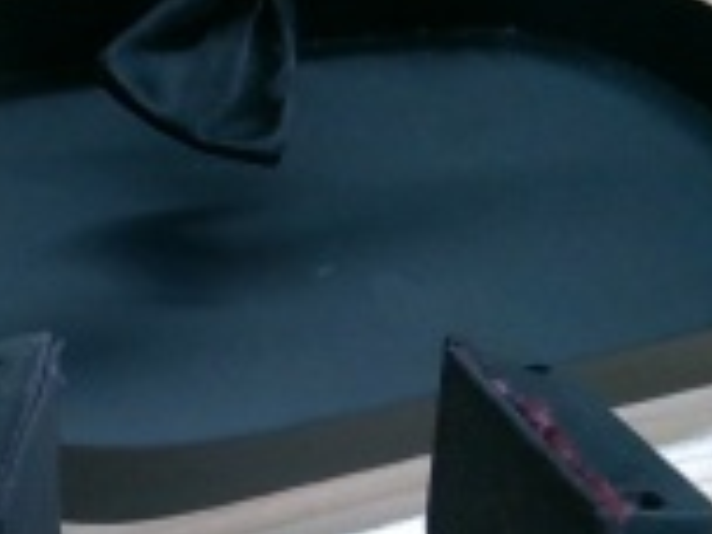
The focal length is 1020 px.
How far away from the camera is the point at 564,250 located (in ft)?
0.983

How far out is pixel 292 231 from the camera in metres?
0.275

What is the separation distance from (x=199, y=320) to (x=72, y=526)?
2.50 inches

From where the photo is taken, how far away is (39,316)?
233 mm

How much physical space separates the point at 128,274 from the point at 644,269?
0.144 m

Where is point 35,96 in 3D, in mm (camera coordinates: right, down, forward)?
(-92, -50, 286)

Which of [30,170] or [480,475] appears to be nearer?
[480,475]

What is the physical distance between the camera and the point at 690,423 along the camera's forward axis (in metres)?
0.269

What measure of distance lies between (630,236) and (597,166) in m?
0.030

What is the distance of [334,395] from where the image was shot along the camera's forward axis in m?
0.242

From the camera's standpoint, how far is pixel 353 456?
221mm

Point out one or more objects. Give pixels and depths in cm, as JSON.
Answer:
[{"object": "cloth", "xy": [236, 21], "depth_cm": 23.8}, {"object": "tray", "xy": [400, 297], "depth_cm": 27.0}]

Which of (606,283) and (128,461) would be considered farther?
(606,283)

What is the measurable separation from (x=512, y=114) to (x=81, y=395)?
0.578 ft

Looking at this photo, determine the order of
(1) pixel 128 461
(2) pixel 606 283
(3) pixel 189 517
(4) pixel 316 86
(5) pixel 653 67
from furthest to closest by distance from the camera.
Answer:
1. (5) pixel 653 67
2. (4) pixel 316 86
3. (2) pixel 606 283
4. (3) pixel 189 517
5. (1) pixel 128 461

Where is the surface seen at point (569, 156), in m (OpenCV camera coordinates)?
(0.062, -0.032, 0.330)

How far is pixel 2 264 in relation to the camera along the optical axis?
0.791ft

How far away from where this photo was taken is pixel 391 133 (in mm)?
316
